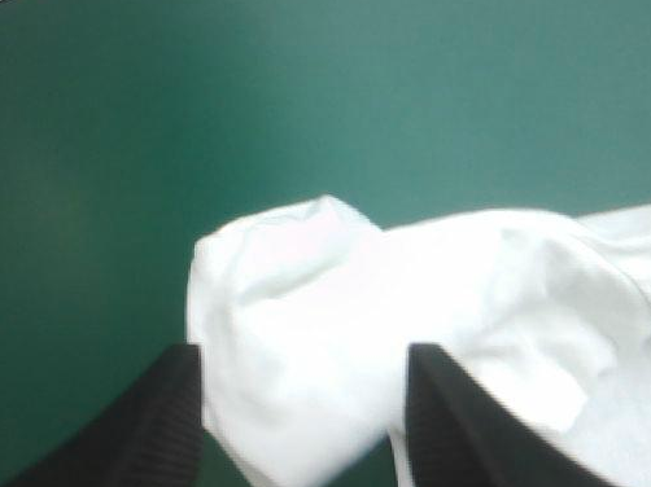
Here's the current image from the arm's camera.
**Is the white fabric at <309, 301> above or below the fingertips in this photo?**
above

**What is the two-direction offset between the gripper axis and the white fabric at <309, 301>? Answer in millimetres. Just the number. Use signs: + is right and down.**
2, 46

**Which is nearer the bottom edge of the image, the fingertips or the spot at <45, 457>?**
the spot at <45, 457>

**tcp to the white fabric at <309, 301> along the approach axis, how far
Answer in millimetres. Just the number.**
122

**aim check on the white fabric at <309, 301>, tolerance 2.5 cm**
no

